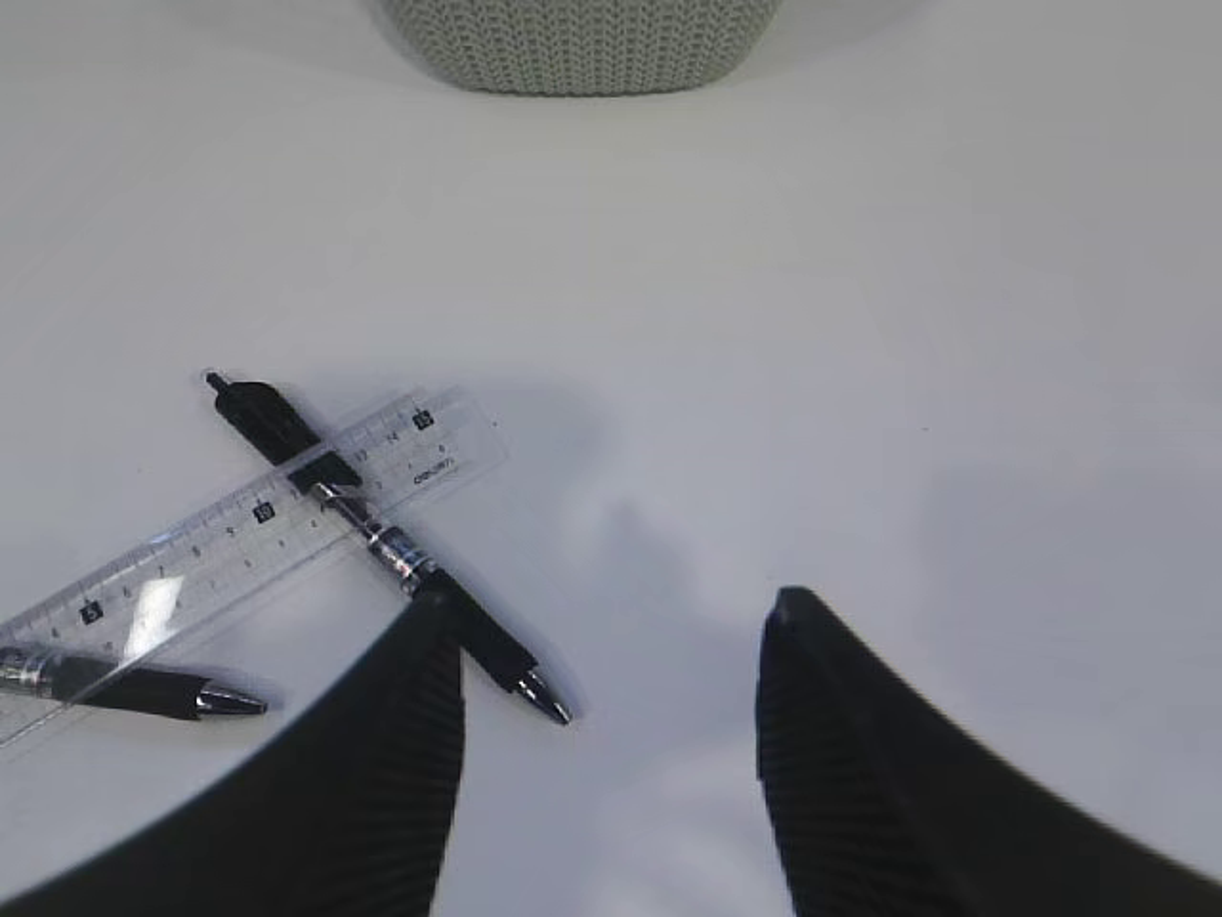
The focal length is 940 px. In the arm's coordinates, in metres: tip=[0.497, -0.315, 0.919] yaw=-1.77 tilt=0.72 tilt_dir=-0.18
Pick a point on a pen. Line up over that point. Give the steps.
Pen: pixel (31, 669)
Spot straight below the gripper: (606, 662)
Offset right in the image ≈ -0.149 m
Offset up in the image ≈ 0.001 m
Image right, in the arm's axes = (cos(yaw), sin(yaw)) = (cos(-1.77), sin(-1.77)) = (-0.198, -0.980)
Image up, in the arm's axes = (-sin(yaw), cos(yaw)) = (0.980, -0.198)
Move = offset right · image right + offset up · image up = -0.149 · (-0.198, -0.980) + 0.001 · (0.980, -0.198) = (0.030, 0.146) m
Goal = tip + move = (0.497, -0.315) + (0.030, 0.146) = (0.527, -0.169) m
Distance to move = √(0.030² + 0.146²) = 0.149 m
Lined up already (within 0.02 m)? 0.149 ≥ 0.02, so no
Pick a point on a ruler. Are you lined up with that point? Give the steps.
Ruler: pixel (422, 444)
Spot straight below the gripper: (606, 662)
Offset right in the image ≈ -0.052 m
Offset up in the image ≈ 0.062 m
Image right, in the arm's axes = (cos(yaw), sin(yaw)) = (cos(-1.77), sin(-1.77)) = (-0.198, -0.980)
Image up, in the arm's axes = (-sin(yaw), cos(yaw)) = (0.980, -0.198)
Move = offset right · image right + offset up · image up = -0.052 · (-0.198, -0.980) + 0.062 · (0.980, -0.198) = (0.071, 0.039) m
Goal = tip + move = (0.497, -0.315) + (0.071, 0.039) = (0.568, -0.276) m
Distance to move = √(0.071² + 0.039²) = 0.081 m
Lined up (within 0.02 m)? 0.081 ≥ 0.02, so no
